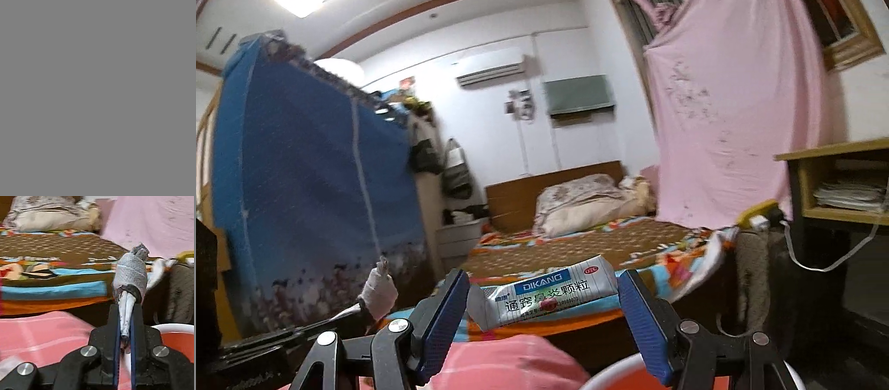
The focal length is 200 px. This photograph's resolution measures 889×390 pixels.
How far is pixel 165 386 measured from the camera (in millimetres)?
67

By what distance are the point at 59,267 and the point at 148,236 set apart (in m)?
0.856

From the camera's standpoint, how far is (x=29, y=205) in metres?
1.942

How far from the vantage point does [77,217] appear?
2108mm

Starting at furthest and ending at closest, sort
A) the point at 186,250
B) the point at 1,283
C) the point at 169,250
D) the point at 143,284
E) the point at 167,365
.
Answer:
the point at 169,250 > the point at 186,250 > the point at 1,283 > the point at 143,284 > the point at 167,365

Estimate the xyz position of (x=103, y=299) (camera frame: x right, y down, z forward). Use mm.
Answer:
(28, 28, 806)

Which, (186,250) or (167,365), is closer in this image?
(167,365)

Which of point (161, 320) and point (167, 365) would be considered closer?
point (167, 365)

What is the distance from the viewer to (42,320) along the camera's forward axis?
1.216 feet

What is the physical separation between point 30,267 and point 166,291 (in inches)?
26.44

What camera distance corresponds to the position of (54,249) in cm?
135.8

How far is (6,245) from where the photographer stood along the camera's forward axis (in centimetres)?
132.3

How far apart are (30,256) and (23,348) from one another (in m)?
0.976

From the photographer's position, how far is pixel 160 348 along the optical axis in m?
0.080

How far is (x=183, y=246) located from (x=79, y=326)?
3.734ft

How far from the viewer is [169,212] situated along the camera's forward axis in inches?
52.53

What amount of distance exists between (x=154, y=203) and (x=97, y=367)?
1619 millimetres

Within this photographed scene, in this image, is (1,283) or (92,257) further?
(92,257)

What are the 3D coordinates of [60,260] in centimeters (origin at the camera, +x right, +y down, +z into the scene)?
(-20.5, -17.3, 111.3)

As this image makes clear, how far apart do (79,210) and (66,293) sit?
5.537ft

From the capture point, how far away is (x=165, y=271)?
93.6cm

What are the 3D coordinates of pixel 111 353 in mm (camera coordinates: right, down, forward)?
(5, 25, 82)

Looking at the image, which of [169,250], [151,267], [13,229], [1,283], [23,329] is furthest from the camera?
[13,229]
